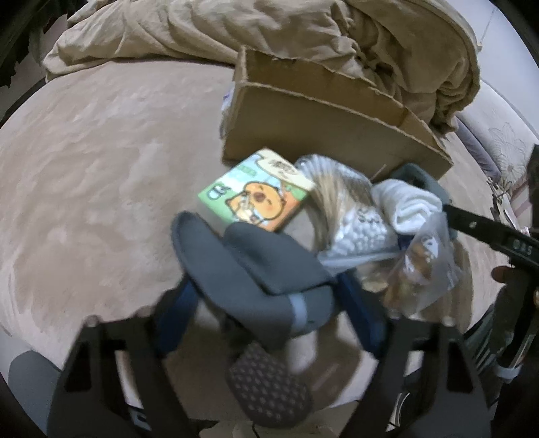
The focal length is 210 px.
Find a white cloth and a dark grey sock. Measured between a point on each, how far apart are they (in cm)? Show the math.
White cloth: pixel (408, 202), depth ≈ 11.5 cm
Dark grey sock: pixel (256, 270), depth ≈ 9.6 cm
Gap across the image ≈ 10.5 cm
Depth gap = 11.5 − 9.6 = 1.9 cm
Total distance = √(gap across the image² + depth gap²) = √(10.5² + 1.9²) = 10.7 cm
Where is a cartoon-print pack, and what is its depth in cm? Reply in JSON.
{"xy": [256, 190], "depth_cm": 11.7}
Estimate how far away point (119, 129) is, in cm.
15.3
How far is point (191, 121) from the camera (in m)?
0.176
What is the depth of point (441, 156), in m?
0.152
